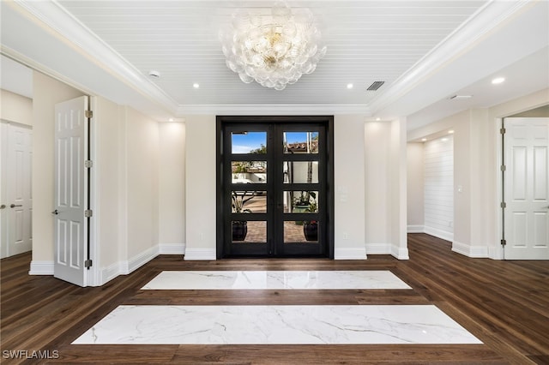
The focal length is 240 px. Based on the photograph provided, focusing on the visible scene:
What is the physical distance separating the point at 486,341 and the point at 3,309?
500cm

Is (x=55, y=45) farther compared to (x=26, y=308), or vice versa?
(x=26, y=308)

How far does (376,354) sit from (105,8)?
144 inches

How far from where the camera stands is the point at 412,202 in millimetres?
6711

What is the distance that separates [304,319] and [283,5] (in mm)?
2924

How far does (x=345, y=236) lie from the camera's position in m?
4.50

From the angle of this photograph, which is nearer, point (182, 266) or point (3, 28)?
point (3, 28)

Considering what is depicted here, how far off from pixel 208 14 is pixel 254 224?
3480mm

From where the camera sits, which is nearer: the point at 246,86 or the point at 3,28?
the point at 3,28

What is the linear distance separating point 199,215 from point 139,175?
4.11 ft

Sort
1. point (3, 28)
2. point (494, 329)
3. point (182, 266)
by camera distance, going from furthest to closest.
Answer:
1. point (182, 266)
2. point (494, 329)
3. point (3, 28)

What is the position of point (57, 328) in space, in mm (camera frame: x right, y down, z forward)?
(-2159, 1452, 2367)

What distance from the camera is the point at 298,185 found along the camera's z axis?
4645 mm

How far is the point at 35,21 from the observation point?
6.13 ft

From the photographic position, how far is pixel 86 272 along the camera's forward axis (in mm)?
3293

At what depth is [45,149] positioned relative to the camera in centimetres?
371

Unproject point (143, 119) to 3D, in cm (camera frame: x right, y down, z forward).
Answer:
(-236, -114, 430)

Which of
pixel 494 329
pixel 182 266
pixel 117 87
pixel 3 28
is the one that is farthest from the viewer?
pixel 182 266

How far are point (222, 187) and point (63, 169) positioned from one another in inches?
94.2

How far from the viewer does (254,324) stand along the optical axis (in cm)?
242

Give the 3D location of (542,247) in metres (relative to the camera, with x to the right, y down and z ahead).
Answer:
(4.83, 1.17, 4.30)

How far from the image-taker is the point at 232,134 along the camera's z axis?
15.3 ft

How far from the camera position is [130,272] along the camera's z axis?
3.81 metres
